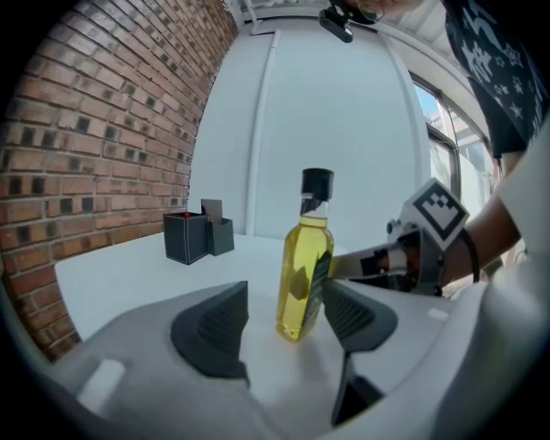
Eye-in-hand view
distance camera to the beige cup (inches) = not visible
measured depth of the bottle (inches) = 4.3
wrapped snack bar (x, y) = wrapped snack bar not visible
